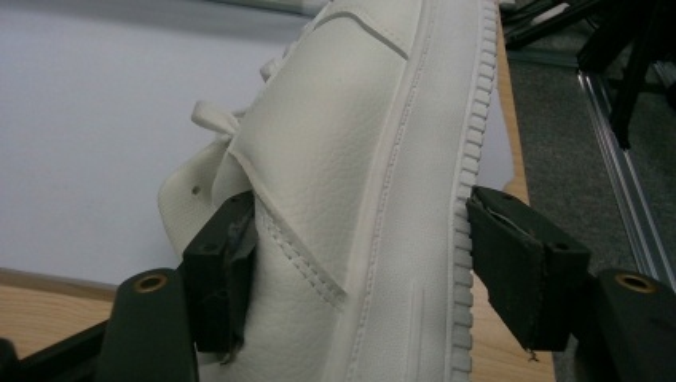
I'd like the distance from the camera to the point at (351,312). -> 7.8 centimeters
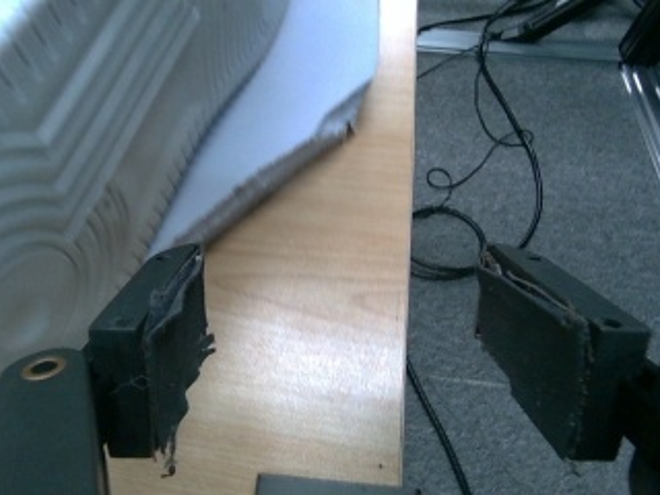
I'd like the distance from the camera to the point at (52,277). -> 10.0 centimeters
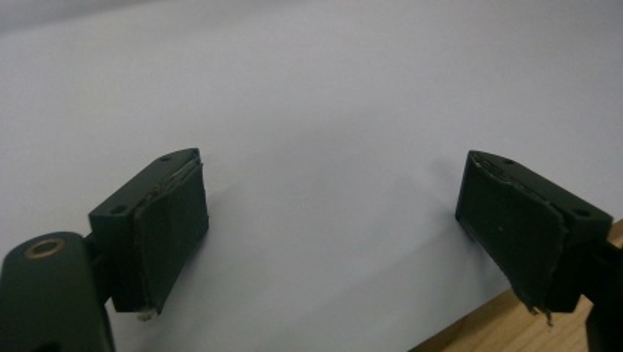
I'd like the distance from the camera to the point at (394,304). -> 8.7 centimeters
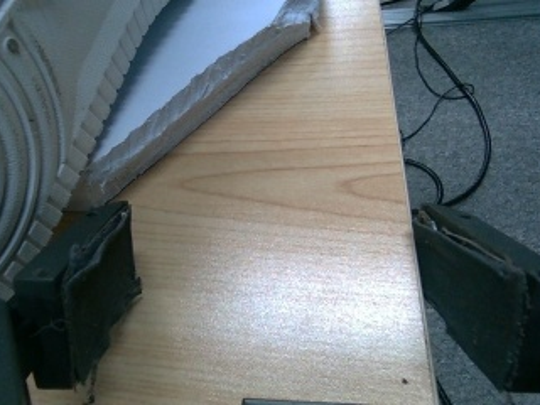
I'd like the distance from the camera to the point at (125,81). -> 11.9 centimeters
